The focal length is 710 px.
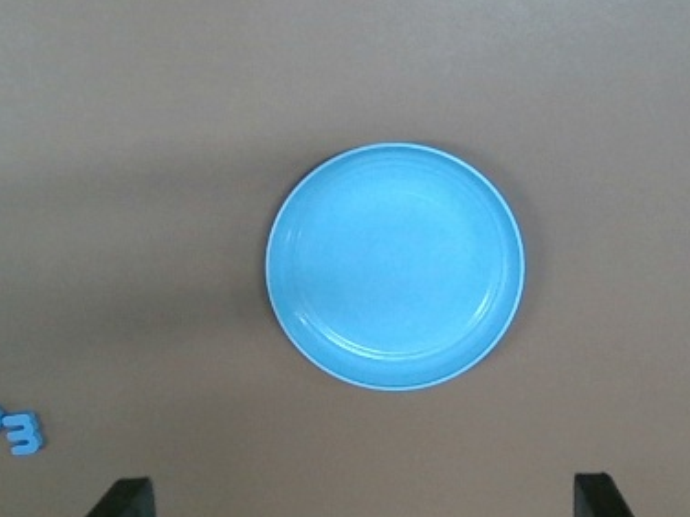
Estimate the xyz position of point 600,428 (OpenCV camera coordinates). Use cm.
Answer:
(21.9, 14.5, 59.6)

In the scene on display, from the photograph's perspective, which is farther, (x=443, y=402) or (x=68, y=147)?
(x=443, y=402)

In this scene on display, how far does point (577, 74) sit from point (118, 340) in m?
0.424

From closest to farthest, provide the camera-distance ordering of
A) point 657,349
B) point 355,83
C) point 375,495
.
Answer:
point 355,83
point 657,349
point 375,495

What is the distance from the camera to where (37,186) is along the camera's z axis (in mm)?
575

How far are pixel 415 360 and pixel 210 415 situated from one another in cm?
18.2

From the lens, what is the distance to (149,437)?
0.630 m

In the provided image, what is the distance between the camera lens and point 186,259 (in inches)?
22.92

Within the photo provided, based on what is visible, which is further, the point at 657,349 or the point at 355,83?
the point at 657,349

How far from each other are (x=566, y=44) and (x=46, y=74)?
0.391 m

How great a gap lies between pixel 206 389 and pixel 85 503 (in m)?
0.159

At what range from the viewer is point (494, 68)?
20.52 inches

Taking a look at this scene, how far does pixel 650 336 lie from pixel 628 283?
0.051 m

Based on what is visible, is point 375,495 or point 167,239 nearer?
point 167,239

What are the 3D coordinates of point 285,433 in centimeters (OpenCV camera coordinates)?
(-5.0, 14.9, 62.0)

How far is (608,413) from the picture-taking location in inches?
23.27

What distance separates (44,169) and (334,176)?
226 millimetres

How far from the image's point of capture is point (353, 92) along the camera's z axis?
1.756ft

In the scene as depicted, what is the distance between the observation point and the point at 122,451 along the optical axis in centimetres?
63.6

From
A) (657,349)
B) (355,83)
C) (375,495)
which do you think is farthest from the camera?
(375,495)

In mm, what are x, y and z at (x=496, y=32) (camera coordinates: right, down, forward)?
(113, -169, 514)

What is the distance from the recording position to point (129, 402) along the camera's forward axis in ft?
2.042

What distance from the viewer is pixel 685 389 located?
22.82 inches
